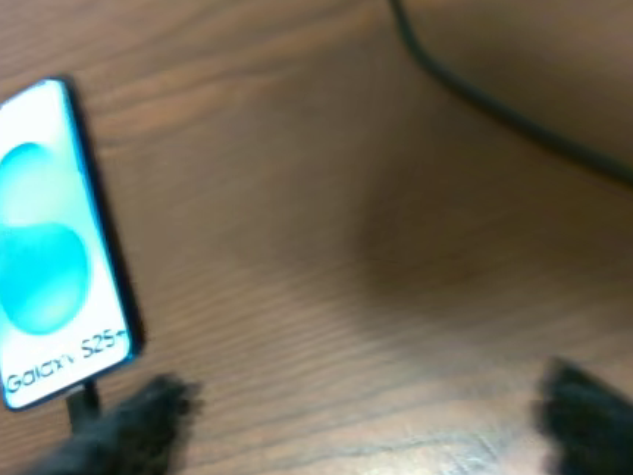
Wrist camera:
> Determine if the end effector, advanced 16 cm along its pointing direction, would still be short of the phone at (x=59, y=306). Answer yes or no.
no
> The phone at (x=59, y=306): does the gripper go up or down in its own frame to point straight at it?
For pointing at the phone at (x=59, y=306), the required vertical shift in the tool frame is down.
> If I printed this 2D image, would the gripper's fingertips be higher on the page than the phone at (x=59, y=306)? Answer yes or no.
No.
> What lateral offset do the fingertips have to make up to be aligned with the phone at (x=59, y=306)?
13.8 cm to the left to line up with the phone at (x=59, y=306).
